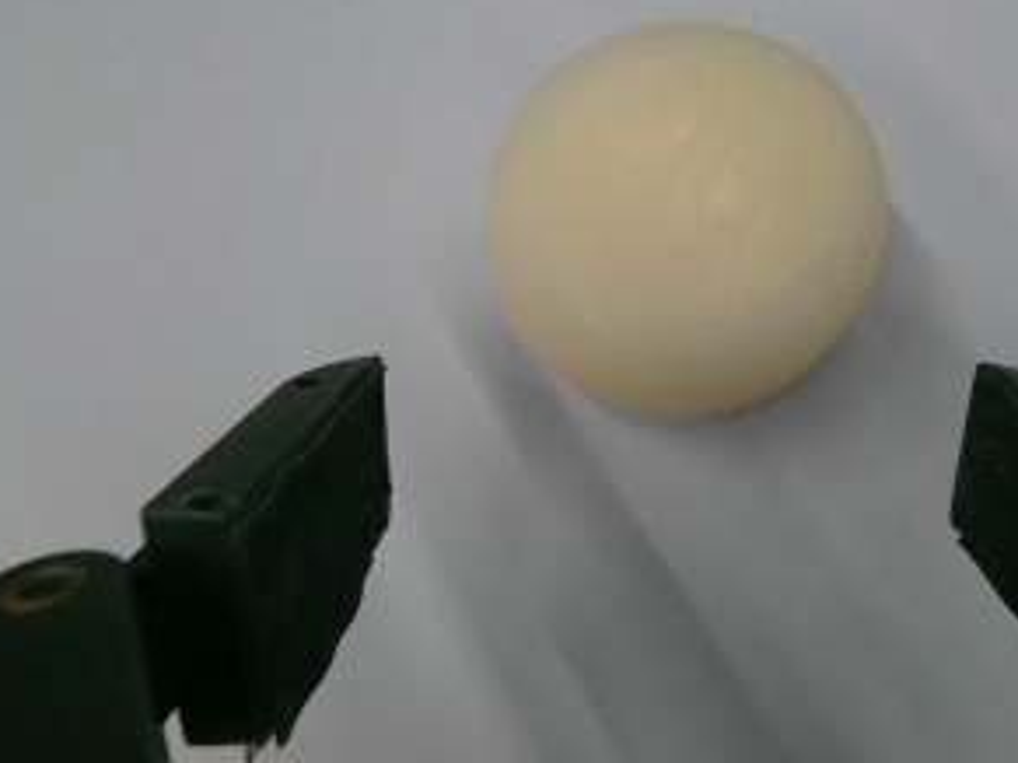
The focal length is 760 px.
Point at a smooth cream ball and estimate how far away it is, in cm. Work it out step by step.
Position in the image: (687, 215)
Endpoints: (488, 220), (886, 220)
Apparent size = 886 - 488 = 398 px
True size ≈ 6.4 cm
Distance from the camera = focal length * true size / apparent size = 760 * 6.4 / 398 = 12.2 cm
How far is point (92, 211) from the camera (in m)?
0.166
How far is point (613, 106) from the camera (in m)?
0.123
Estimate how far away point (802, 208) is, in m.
0.115
